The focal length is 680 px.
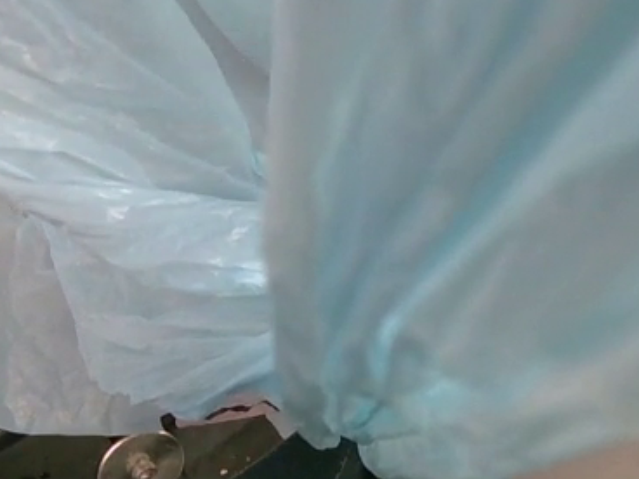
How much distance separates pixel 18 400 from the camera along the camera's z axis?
201 mm

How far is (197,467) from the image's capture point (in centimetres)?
25.0

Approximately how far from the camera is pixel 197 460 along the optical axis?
0.250 m

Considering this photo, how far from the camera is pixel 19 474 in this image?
0.727 ft

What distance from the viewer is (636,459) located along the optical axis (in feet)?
1.465

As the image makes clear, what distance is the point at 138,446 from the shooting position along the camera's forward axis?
0.766ft

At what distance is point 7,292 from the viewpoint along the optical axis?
19.2 cm
